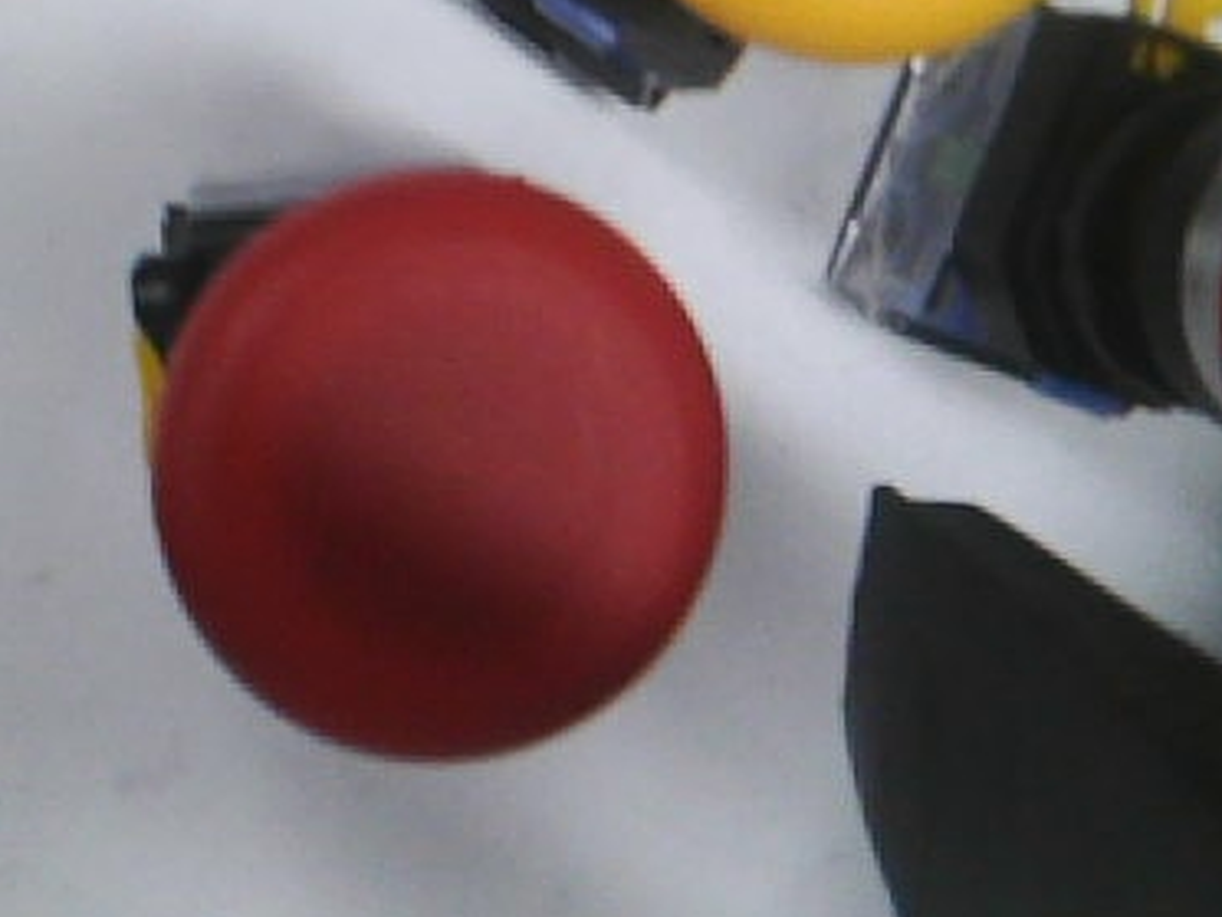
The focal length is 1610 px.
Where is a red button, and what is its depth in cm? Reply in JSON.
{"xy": [445, 422], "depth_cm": 10.5}
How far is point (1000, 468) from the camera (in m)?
0.192
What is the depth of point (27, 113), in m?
0.173
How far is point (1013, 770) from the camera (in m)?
0.094
